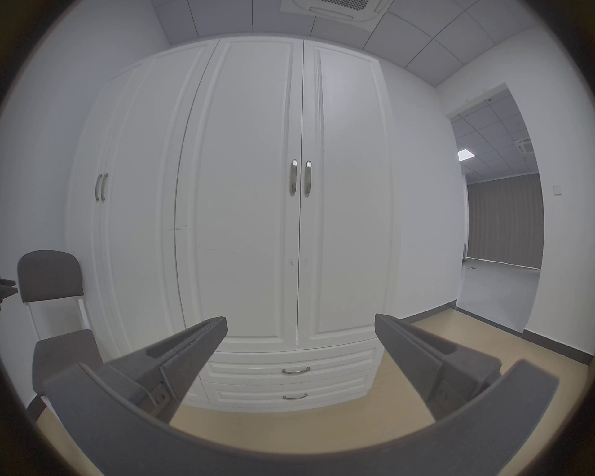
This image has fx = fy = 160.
**Question:** Depth estimate for the spot at pixel x=346, y=93, please. No need to be exact. Say it as you would aloud.
**Answer:** forty-nine centimetres

**Question:** Depth estimate for the spot at pixel x=352, y=149, please. No need to be exact. Say it as you would aloud.
**Answer:** fifty-one centimetres

**Question:** Depth estimate for the spot at pixel x=428, y=220, please. No need to be exact. Say it as you would aloud.
**Answer:** one hundred twenty-two centimetres

**Question:** Depth estimate for the spot at pixel x=347, y=367, please. No need to be exact. Say it as you would aloud.
**Answer:** fifty-six centimetres

**Question:** Depth estimate for the spot at pixel x=431, y=275, please. No need to be exact. Say it as you would aloud.
**Answer:** one hundred twenty-seven centimetres

